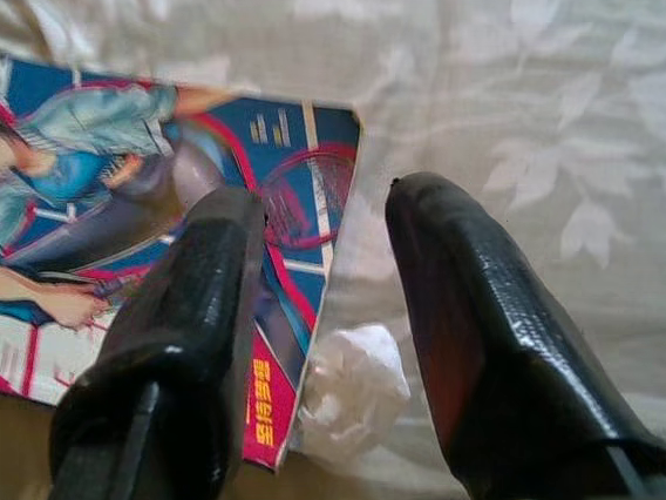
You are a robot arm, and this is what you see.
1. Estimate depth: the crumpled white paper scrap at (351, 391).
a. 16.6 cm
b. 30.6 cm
a
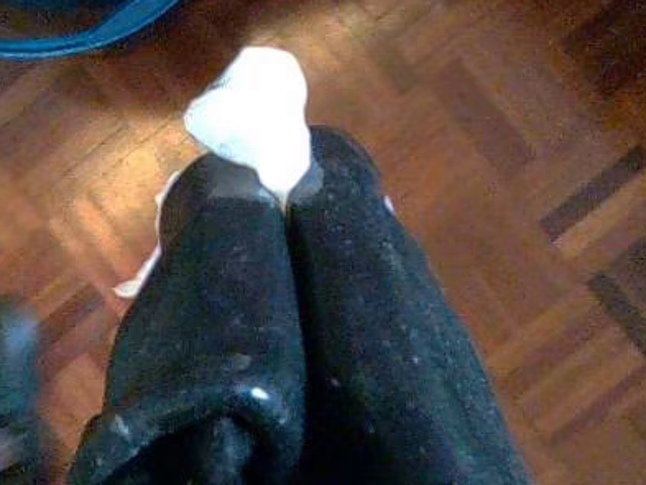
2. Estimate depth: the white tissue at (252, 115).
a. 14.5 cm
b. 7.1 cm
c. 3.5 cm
b
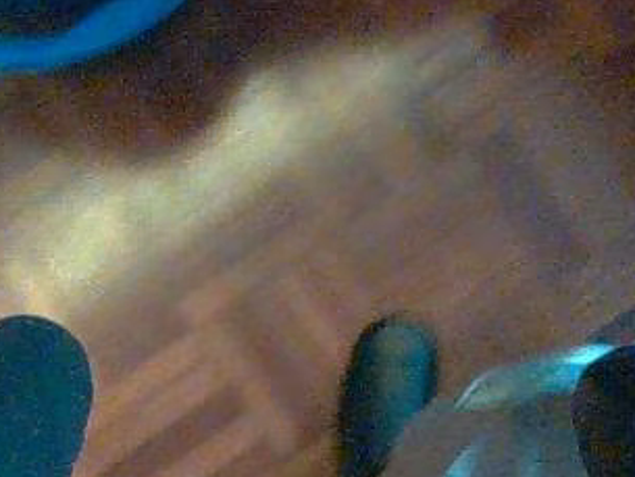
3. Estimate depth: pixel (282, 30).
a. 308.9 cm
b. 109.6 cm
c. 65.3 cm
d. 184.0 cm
c
